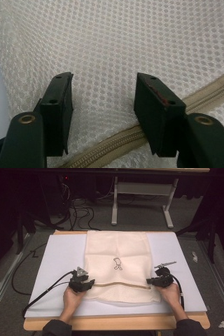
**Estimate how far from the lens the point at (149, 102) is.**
The camera is 3.4 in from the point at (149, 102).

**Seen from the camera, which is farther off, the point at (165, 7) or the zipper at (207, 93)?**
The point at (165, 7) is further away.

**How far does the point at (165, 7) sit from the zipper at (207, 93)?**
It comes to 3.4 in.

